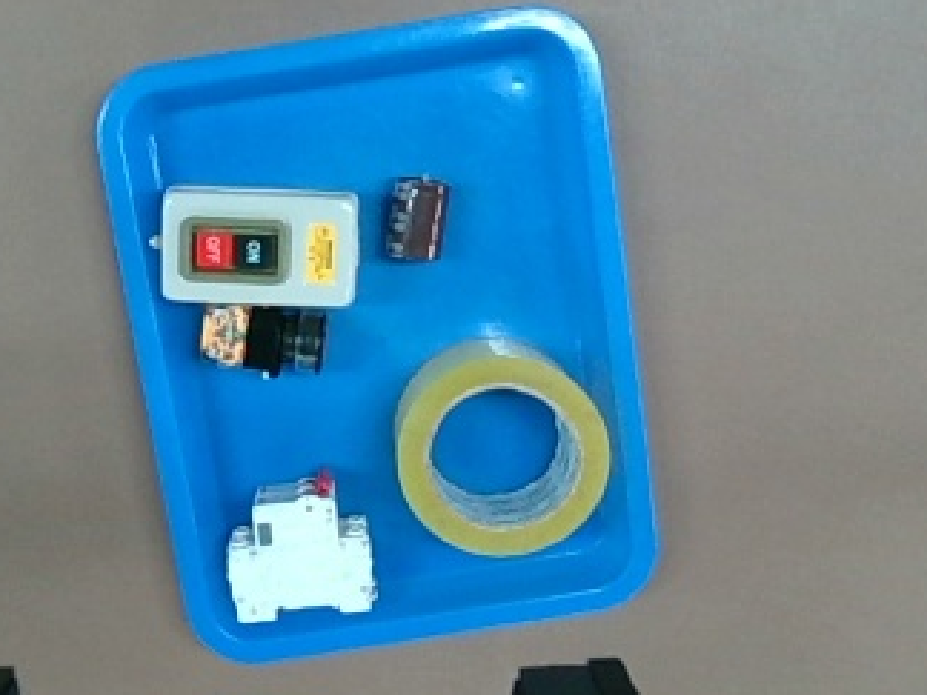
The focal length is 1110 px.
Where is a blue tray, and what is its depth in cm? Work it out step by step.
Location: (484, 104)
Edge pixels: (337, 38), (433, 634)
Span in pixels = sqrt((433 - 337)**2 + (634 - 38)**2) = 604 px
True span ~ 32.7 cm
Depth = focal length * true span / span in pixels = 1110 * 32.7 / 604 = 60.1 cm
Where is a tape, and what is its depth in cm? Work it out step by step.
Location: (542, 513)
Edge pixels: (414, 379), (580, 524)
Span in pixels = sqrt((580 - 414)**2 + (524 - 379)**2) = 220 px
True span ~ 11.7 cm
Depth = focal length * true span / span in pixels = 1110 * 11.7 / 220 = 59.0 cm
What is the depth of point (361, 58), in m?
0.58
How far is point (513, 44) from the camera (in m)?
0.58
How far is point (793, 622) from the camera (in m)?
0.65
